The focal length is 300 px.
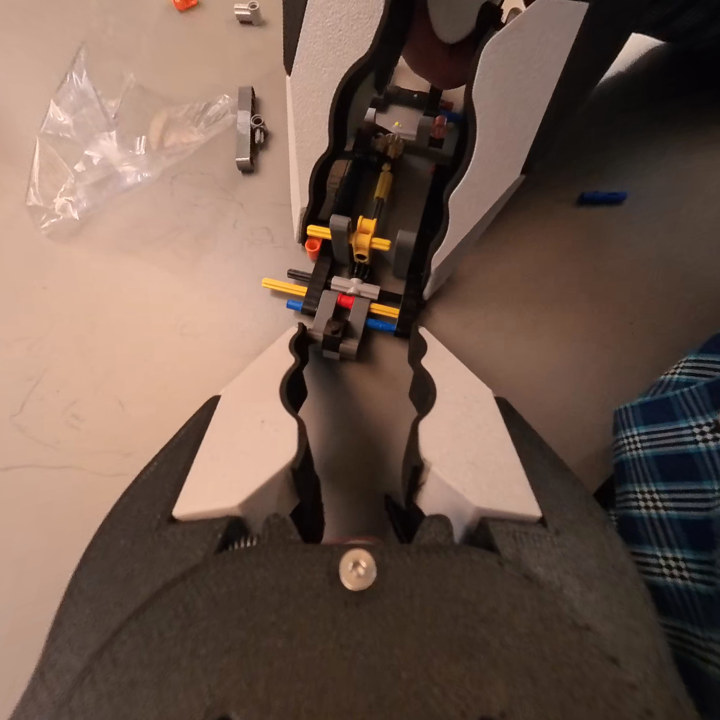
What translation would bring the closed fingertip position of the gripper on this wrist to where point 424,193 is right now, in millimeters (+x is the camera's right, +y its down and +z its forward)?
(36, -79, 19)

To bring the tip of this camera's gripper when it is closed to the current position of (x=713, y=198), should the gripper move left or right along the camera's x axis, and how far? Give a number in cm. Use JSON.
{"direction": "right", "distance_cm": 19.9}

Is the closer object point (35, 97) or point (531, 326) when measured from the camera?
point (531, 326)

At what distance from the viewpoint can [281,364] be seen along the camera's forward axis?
105mm

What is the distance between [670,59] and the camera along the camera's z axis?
19.1 cm

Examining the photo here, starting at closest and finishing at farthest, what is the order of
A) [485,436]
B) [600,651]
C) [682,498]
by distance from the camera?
[600,651], [485,436], [682,498]

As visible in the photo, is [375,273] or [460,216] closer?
[460,216]

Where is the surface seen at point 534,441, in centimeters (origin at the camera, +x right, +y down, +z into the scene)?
(4.4, 2.1, 7.6)

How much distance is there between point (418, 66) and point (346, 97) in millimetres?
48

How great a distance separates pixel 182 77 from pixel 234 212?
0.334 ft

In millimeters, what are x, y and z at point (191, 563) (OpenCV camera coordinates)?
(-30, 36, 54)

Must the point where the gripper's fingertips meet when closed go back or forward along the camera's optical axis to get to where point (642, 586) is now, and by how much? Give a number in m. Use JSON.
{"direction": "back", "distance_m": 0.100}

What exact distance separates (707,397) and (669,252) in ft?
0.361

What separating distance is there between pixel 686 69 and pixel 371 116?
206 millimetres

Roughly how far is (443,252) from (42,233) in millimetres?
212

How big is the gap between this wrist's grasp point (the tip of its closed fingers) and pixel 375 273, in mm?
33

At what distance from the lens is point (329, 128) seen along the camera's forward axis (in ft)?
0.380

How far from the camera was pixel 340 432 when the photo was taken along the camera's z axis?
144mm

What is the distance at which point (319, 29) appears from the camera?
0.328 ft

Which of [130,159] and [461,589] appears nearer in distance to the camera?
[461,589]

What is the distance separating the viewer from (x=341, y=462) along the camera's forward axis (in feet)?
0.462

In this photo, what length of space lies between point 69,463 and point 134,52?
0.246 meters

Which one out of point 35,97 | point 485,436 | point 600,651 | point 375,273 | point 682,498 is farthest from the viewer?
point 35,97

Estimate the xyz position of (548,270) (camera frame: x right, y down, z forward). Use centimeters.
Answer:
(10.1, -4.8, 16.1)

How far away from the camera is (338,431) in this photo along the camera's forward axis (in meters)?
0.144

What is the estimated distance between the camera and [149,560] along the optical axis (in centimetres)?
5.4

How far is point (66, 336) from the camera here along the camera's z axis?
0.500ft
